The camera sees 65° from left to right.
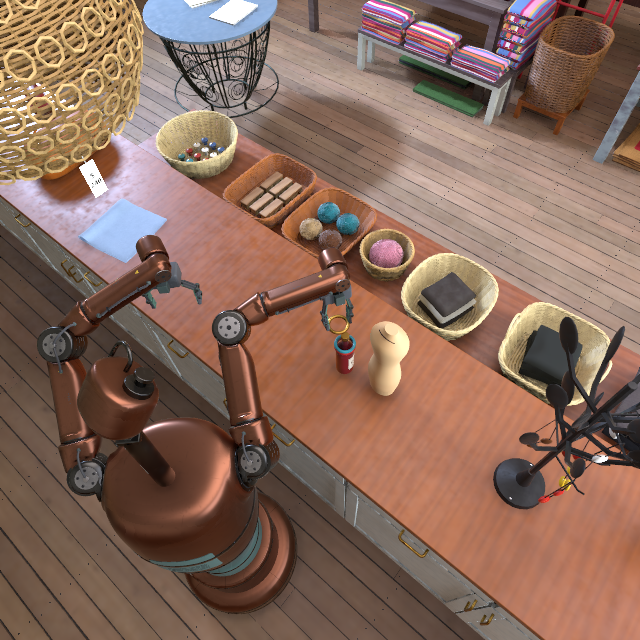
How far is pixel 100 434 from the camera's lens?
0.955 metres

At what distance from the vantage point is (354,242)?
239.5 centimetres

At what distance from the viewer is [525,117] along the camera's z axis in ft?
13.539

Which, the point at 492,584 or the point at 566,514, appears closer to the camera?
the point at 492,584

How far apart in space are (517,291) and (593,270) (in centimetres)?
129.4

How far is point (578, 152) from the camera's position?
12.725 feet

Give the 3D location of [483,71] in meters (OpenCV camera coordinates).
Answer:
(1.240, -1.885, 3.793)

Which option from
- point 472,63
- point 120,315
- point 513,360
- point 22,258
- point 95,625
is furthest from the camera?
point 472,63

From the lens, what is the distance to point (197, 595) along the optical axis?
86.21 inches

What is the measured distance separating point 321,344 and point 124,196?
4.300ft

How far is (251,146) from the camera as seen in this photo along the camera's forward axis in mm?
2944

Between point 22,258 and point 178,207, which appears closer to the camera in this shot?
point 178,207

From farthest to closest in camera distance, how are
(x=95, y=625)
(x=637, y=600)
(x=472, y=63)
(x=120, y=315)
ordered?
(x=472, y=63) > (x=120, y=315) > (x=95, y=625) > (x=637, y=600)

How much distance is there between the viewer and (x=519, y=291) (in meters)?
2.328

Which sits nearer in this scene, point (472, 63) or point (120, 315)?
point (120, 315)

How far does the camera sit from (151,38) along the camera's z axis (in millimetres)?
4976

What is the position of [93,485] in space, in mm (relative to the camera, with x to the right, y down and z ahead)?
(-621, 454, 1372)

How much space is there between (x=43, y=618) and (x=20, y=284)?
6.783 feet

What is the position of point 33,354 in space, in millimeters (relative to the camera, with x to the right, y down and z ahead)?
(-1758, 212, 3069)

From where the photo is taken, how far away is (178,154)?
2.914 m

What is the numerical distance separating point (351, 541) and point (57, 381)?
5.431 ft

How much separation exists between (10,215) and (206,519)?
2477 mm

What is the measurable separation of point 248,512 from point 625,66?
505.3 centimetres
